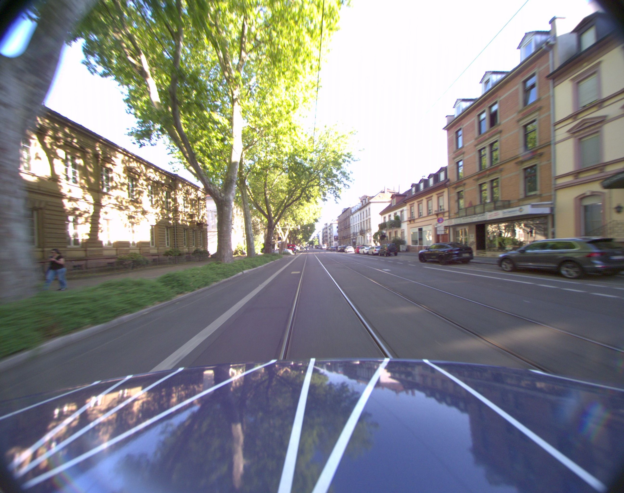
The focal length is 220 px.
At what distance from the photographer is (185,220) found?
90.5 ft

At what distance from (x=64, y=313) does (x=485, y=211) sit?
81.8 feet

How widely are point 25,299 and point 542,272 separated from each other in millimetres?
16743

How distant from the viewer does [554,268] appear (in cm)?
947

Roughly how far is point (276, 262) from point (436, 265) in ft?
50.3

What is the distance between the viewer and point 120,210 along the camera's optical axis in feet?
60.7

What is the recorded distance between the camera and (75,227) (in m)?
15.7

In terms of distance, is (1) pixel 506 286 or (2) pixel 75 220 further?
(2) pixel 75 220

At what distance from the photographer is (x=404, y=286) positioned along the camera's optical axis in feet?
27.6

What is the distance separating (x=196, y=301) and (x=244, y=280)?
14.8 feet

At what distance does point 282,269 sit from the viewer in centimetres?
1609

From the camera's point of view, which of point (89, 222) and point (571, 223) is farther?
point (89, 222)

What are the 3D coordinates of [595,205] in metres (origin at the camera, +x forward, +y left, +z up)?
(12.86, -16.56, 2.57)

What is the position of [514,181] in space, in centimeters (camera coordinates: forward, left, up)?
(1752, -1606, 540)

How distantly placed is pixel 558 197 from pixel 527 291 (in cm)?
1236

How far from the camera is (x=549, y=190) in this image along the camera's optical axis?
594 inches

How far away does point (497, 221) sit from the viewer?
19132 mm

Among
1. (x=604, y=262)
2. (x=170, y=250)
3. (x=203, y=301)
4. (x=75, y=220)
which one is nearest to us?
(x=203, y=301)

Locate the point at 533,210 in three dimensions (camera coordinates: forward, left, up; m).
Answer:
(14.68, -14.74, 2.56)

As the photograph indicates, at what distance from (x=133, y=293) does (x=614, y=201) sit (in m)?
22.4

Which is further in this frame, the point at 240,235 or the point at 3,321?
the point at 240,235

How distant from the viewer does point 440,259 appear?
1682cm

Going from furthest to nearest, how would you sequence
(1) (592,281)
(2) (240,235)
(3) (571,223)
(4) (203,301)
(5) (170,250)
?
(2) (240,235) → (5) (170,250) → (3) (571,223) → (1) (592,281) → (4) (203,301)
